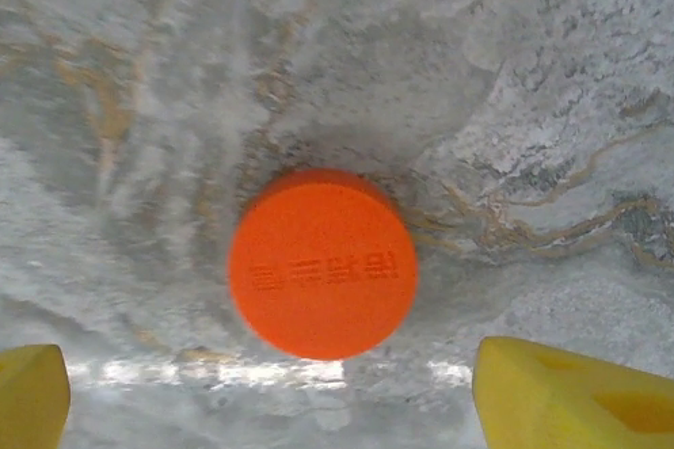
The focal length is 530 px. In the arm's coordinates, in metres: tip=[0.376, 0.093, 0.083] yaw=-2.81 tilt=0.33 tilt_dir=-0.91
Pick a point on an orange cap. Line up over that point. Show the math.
Orange cap: pixel (322, 267)
Going straight down, the gripper lands at: (289, 273)
Offset right in the picture ≈ 0.009 m
Offset up in the picture ≈ 0.001 m
Picture right, in the arm's axes = (cos(yaw), sin(yaw)) = (cos(-2.81), sin(-2.81)) = (-0.946, -0.326)
Picture up, in the arm's axes = (-sin(yaw), cos(yaw)) = (0.326, -0.946)
Move = offset right × picture right + offset up × picture up = 0.009 × (-0.946, -0.326) + 0.001 × (0.326, -0.946) = (-0.008, -0.004) m
Target = tip + move = (0.376, 0.093) + (-0.008, -0.004) = (0.368, 0.089) m
Distance to move = √((-0.008)² + (-0.004)²) = 0.009 m
Lined up to begin with (within 0.02 m)? 0.009 < 0.02, so yes
